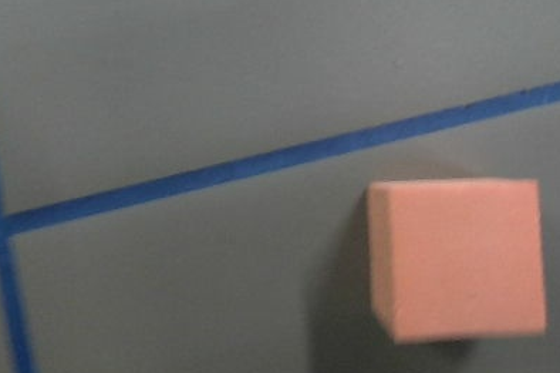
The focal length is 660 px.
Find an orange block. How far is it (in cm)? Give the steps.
Location: (456, 268)
Opposite edges: (453, 179), (460, 338)
Span in the image = √((460 − 453)² + (338 − 179)²) = 159 px
Real span ≈ 6.3 cm
Depth = focal length × real span ÷ span in the image = 660 × 6.3 ÷ 159 = 26.2 cm
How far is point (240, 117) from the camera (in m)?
0.326
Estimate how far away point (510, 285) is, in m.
0.267
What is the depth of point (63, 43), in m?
0.324
